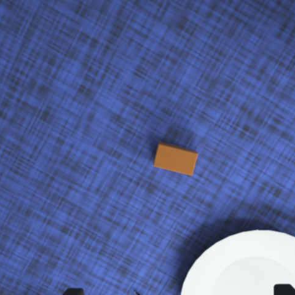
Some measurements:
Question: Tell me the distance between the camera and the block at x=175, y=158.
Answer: 354 mm

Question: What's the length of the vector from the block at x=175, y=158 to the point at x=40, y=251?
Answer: 252 mm

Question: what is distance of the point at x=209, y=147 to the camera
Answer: 378 mm

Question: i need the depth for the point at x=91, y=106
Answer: 384 mm

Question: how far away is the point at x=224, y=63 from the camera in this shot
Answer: 363 mm

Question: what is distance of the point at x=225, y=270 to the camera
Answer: 395 mm

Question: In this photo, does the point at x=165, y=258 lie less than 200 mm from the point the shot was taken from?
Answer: No

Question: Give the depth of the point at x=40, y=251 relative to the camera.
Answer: 416 mm

